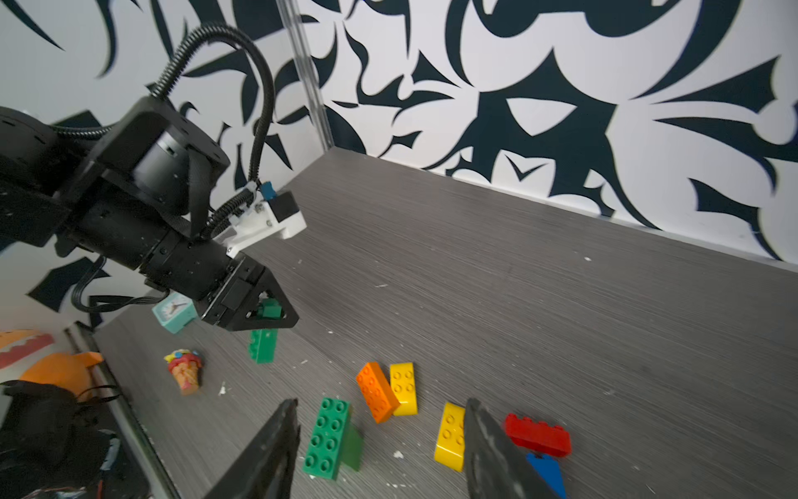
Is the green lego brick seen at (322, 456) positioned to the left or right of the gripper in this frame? left
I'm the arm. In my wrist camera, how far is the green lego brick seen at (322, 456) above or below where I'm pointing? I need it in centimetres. down 20 cm
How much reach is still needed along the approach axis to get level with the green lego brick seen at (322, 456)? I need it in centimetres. 10 cm
